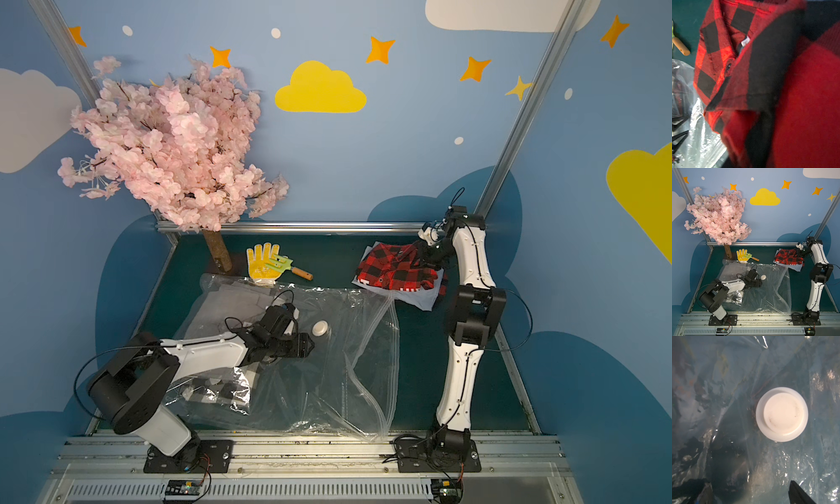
To face the valve at (x=782, y=414) head-on, the hand should translate 2.6 centimeters to the right and 5.3 centimeters up.
In the gripper's forward direction, the gap from the tips to the valve at (x=782, y=414) measures 1.6 centimeters.
